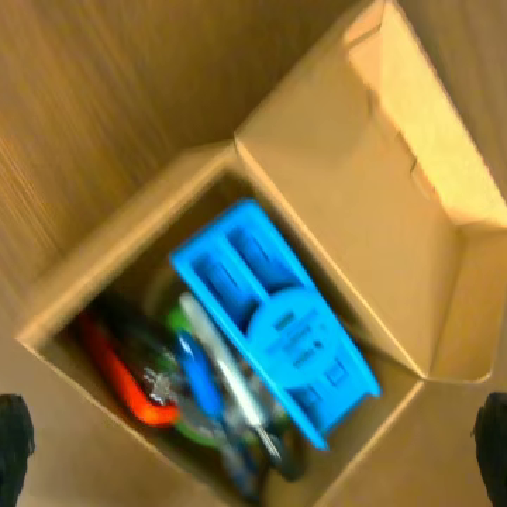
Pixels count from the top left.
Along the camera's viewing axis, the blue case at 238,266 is 0.231 metres out.
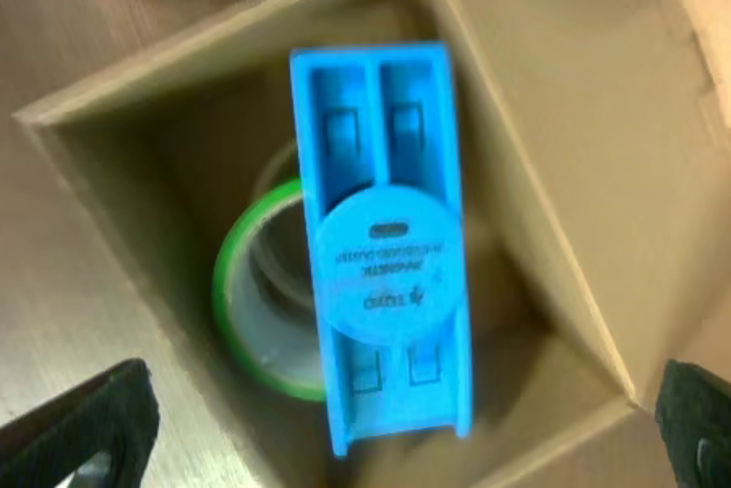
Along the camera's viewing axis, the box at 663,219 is 0.219 metres out.
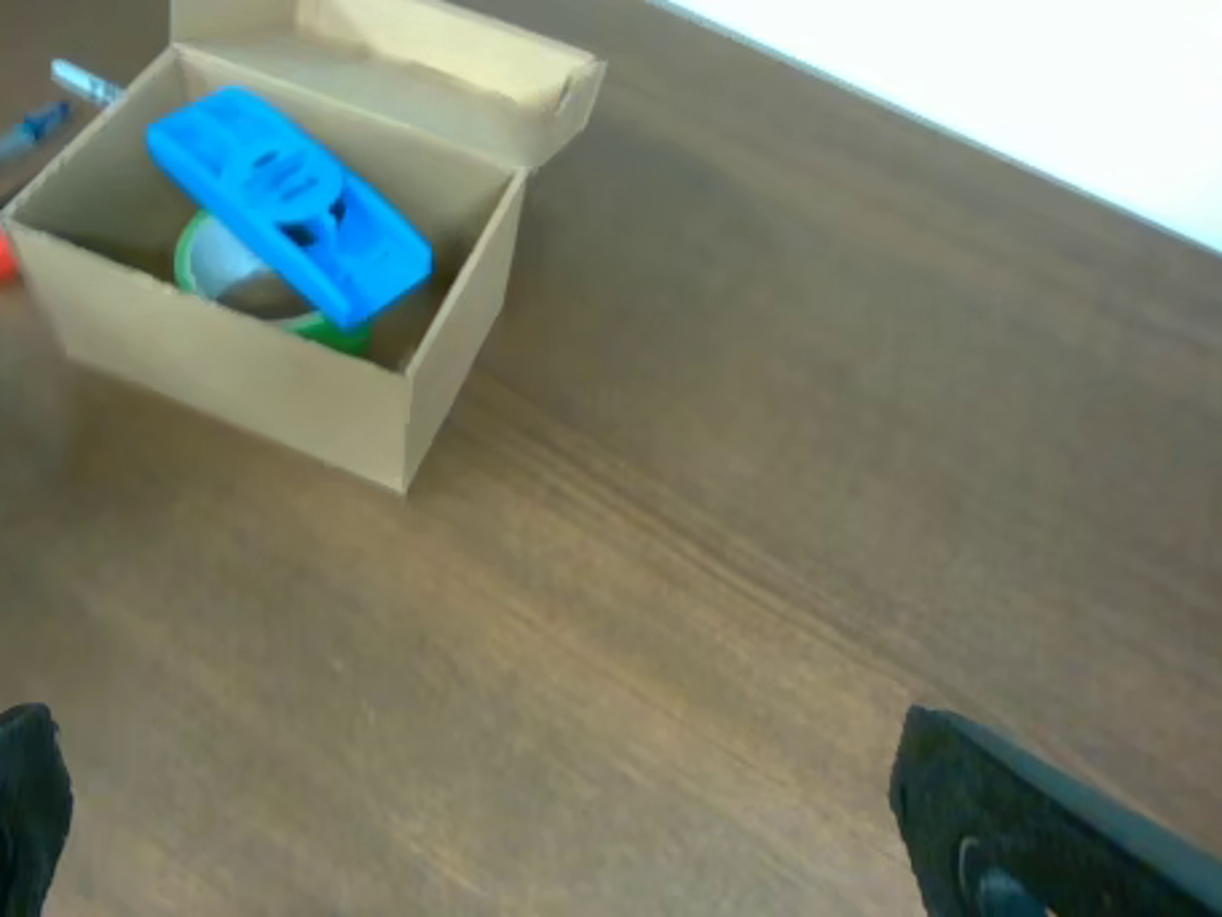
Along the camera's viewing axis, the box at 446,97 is 0.496 metres out.
